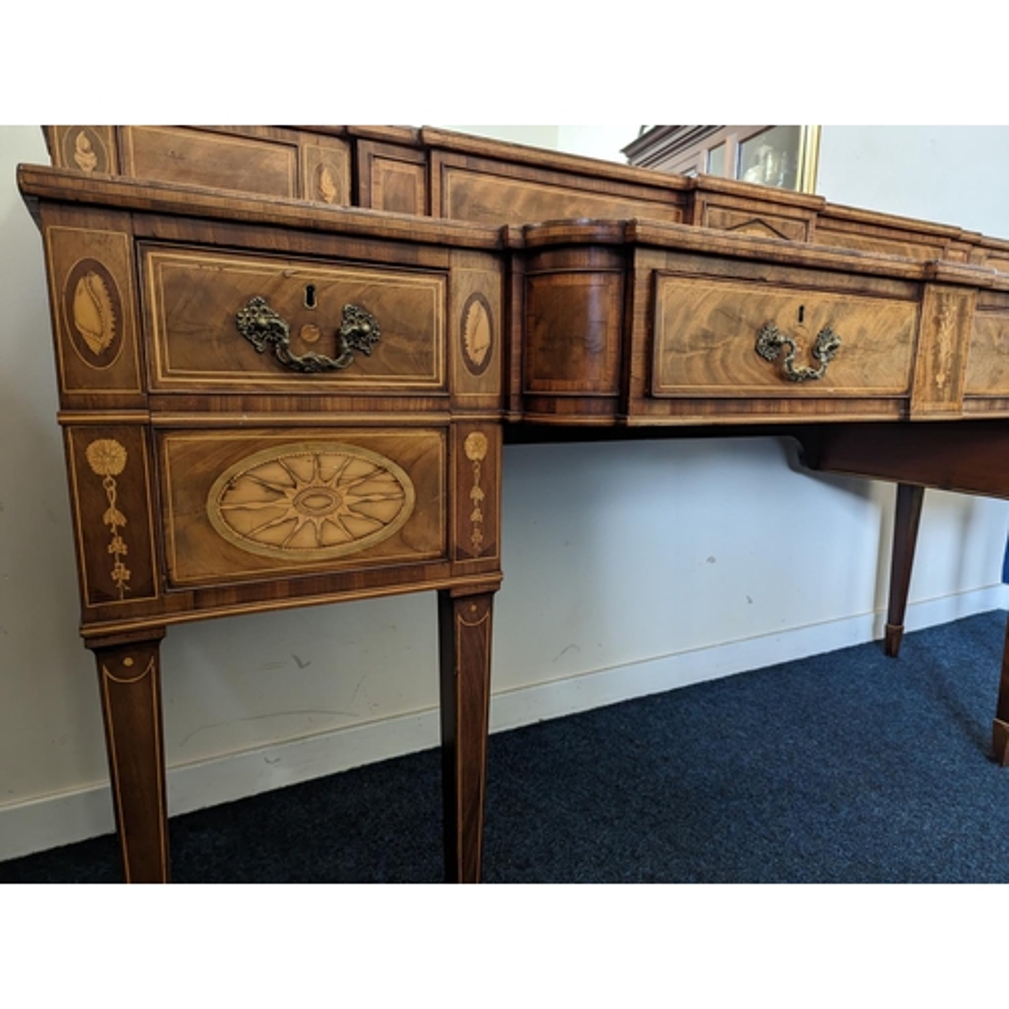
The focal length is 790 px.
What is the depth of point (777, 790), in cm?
147.8
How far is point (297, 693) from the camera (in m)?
1.48
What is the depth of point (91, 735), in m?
1.32
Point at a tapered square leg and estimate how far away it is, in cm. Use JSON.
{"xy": [465, 725], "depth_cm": 100.2}
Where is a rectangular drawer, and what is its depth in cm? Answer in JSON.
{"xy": [299, 315], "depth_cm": 83.1}
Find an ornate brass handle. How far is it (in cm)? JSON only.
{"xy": [279, 335], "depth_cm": 81.5}
